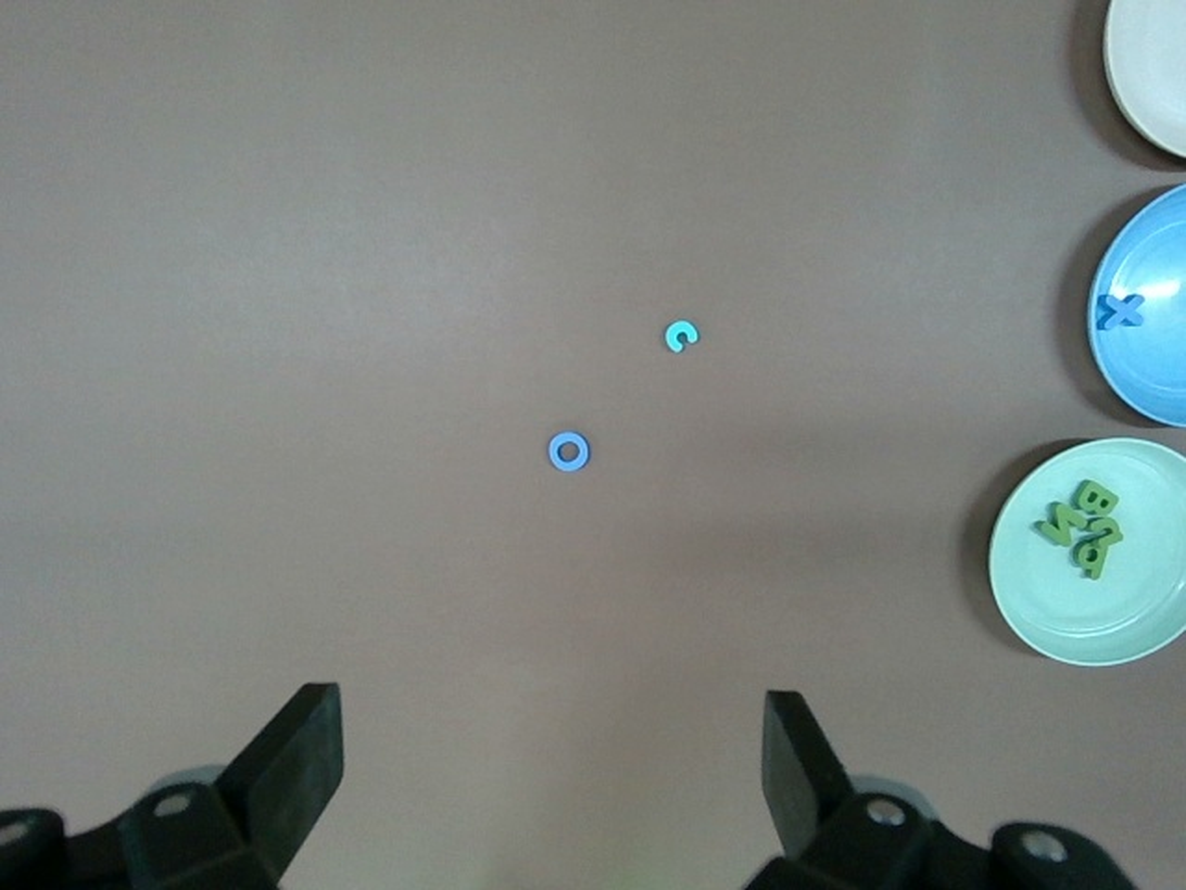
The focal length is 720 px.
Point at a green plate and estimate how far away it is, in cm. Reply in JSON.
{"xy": [1118, 616], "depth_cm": 62.7}
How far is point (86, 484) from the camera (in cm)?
60.8
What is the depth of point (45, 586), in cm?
62.1
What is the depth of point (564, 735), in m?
0.646
